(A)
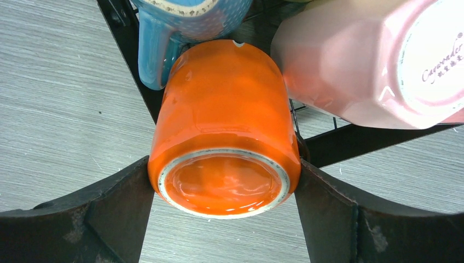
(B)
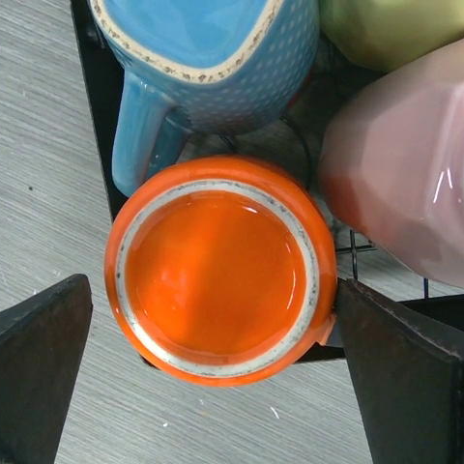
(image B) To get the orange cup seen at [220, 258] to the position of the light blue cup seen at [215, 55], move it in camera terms 0 in to the left, 2 in up and 1 in back.
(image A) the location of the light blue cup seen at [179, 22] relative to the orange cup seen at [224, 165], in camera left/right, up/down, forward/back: 1 in to the left, 3 in up and 0 in back
